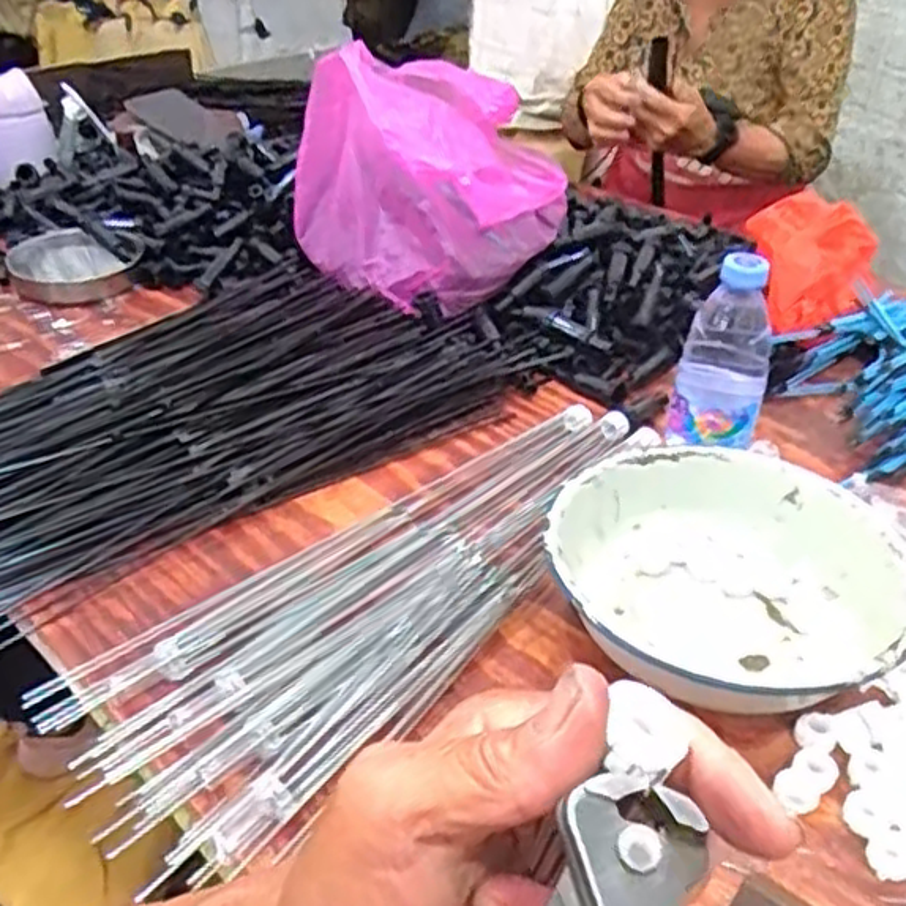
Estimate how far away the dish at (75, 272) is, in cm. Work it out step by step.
Endpoints: (5, 262), (143, 250)
Real size ≈ 14.0 cm
Size in pixels = √((143 − 5)² + (262 − 250)²) = 139 px
Focal length ≈ 940 px
Distance from the camera = focal length × real size / size in pixels = 940 × 14.0 / 139 = 94.7 cm
